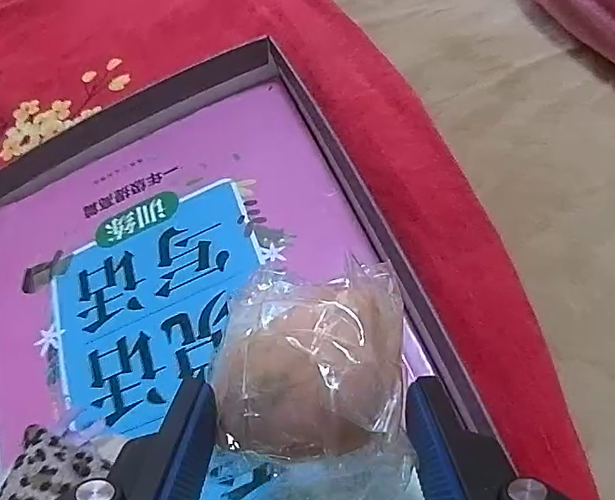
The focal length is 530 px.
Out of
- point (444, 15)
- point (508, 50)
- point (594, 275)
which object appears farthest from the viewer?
point (444, 15)

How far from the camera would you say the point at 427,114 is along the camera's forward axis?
10.07 inches

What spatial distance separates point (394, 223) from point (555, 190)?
84 millimetres

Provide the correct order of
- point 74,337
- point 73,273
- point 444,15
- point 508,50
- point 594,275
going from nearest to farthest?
point 594,275, point 74,337, point 73,273, point 508,50, point 444,15

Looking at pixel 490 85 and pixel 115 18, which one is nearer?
pixel 490 85

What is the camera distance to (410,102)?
0.865ft

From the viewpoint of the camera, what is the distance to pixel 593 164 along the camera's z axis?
238 mm

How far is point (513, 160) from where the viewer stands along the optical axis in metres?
0.248

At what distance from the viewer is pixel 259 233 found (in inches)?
9.94

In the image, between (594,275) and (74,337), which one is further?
(74,337)

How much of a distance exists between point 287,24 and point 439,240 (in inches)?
7.73

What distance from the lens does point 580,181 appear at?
235 millimetres

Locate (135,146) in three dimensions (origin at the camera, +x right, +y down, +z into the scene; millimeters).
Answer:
(-102, -61, 300)

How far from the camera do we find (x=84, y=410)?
22.5 cm

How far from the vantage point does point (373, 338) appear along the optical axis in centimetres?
11.8

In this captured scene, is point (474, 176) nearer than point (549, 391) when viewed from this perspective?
No

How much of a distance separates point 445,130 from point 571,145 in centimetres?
6.8

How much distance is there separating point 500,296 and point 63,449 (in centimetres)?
17.6

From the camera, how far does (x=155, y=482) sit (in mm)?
80

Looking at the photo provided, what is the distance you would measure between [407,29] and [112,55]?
22.4 cm

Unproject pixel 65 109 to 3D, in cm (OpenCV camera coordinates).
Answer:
(-17.9, -10.5, 35.4)

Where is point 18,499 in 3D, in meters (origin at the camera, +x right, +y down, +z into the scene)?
(-0.094, 0.081, 0.139)

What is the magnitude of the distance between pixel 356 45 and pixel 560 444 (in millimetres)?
243
